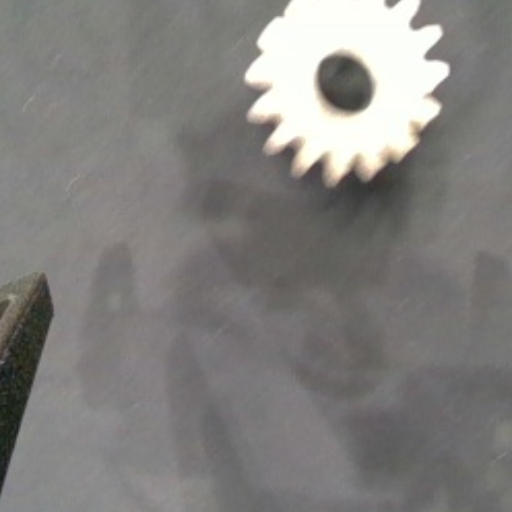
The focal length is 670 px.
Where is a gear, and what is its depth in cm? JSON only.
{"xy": [345, 75], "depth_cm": 17.1}
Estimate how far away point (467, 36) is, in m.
0.17
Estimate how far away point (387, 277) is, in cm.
18.6
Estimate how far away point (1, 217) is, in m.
0.18
